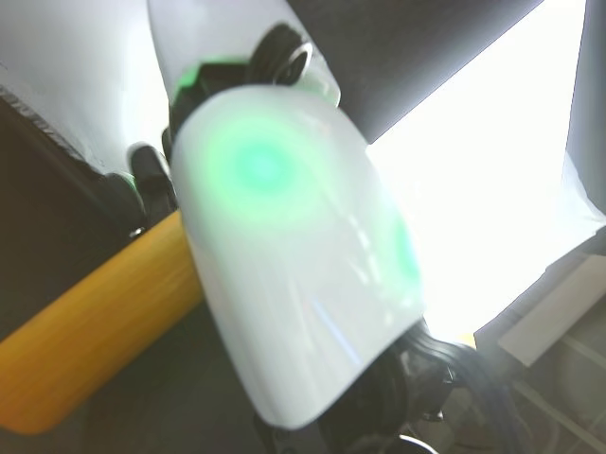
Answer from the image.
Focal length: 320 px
- Camera distance of the surface at (540, 42)? (Unit: centimetres)
- The camera is 37.8cm from the surface at (540, 42).
- The surface at (77, 129) further away than the surface at (51, 353)? Answer yes or no.
- Yes.
- Not the pixel distance, the real one: how far is the surface at (97, 165) from the surface at (589, 136)? (Unit: centimetres)
- roughly 70.0cm
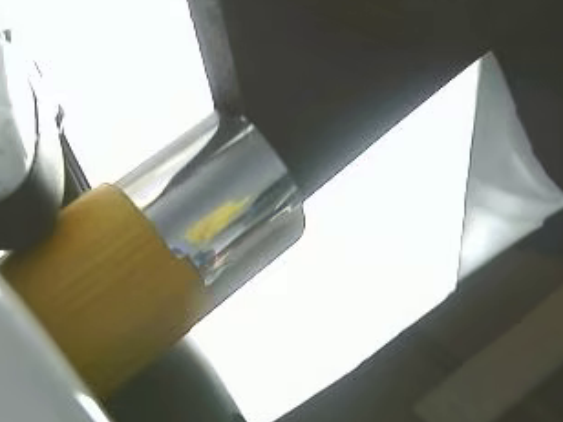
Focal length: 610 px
- Camera distance of the surface at (532, 375)? (Unit: centimetres)
- The camera is 203.5cm from the surface at (532, 375).
- The surface at (306, 307) further away than the surface at (516, 337)? Answer yes or no.
- No.
- Not the pixel distance, the real one: how far is the surface at (443, 243) from the surface at (516, 337)? (Unit: centimetres)
- roughly 156.1cm
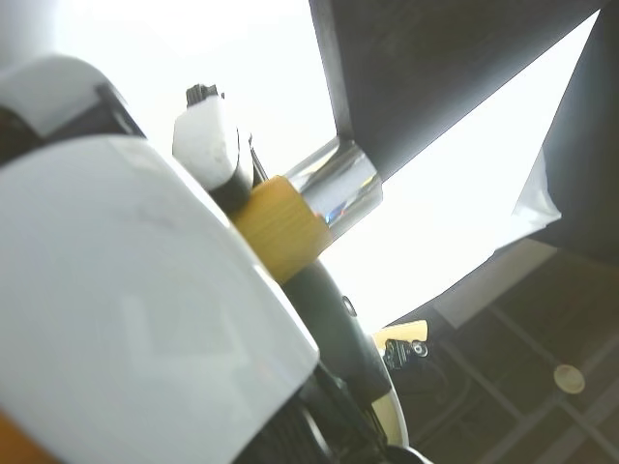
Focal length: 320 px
- Camera distance of the surface at (543, 278)? (Unit: centimetres)
- The camera is 211.0cm from the surface at (543, 278).
- The surface at (587, 291) further away than the surface at (591, 161)? Answer yes or no.
- Yes.
- Not the pixel distance, the real one: how far is the surface at (486, 329) from the surface at (587, 291)? (Unit: centimetres)
- roughly 74.5cm
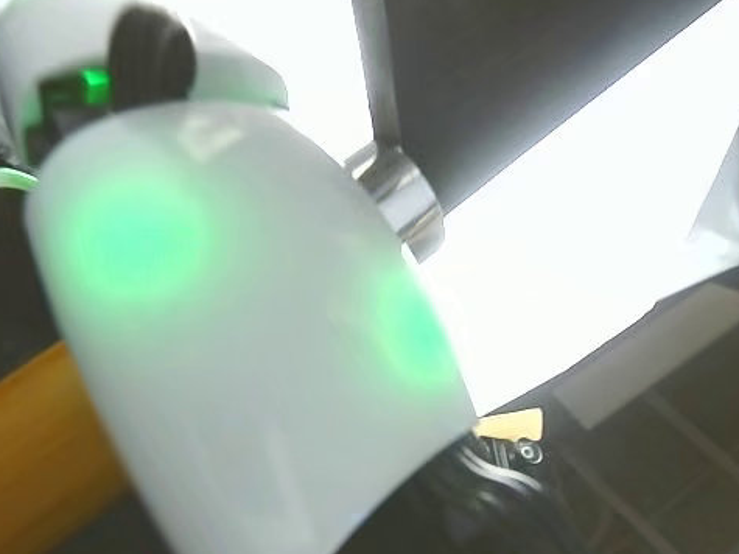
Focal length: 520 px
- Camera distance of the surface at (696, 164)? (Unit: centimetres)
- The camera is 56.6cm from the surface at (696, 164).
- The surface at (685, 266) further away than the surface at (710, 495)? Answer yes or no.
- No.
- Not the pixel distance, the real one: how far is the surface at (666, 430) from the surface at (696, 164)? (Unit: centimetres)
- roughly 181.0cm
